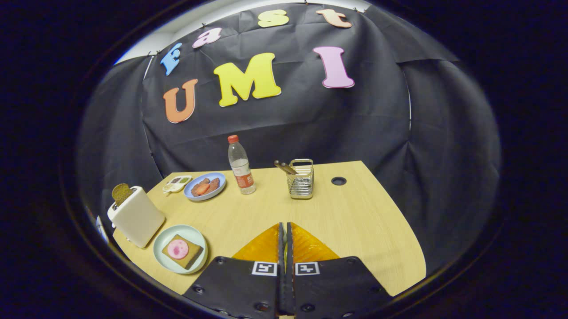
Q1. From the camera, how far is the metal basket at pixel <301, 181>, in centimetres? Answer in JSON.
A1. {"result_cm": 44.1}

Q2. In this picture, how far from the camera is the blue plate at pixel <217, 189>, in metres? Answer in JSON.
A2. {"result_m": 0.482}

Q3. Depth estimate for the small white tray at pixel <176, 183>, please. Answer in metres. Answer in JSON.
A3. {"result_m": 0.576}

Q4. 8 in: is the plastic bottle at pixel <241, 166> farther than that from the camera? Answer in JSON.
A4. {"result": true}

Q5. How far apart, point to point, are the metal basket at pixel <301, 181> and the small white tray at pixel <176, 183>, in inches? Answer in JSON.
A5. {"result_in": 25.6}

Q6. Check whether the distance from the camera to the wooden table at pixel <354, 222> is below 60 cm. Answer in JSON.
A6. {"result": true}

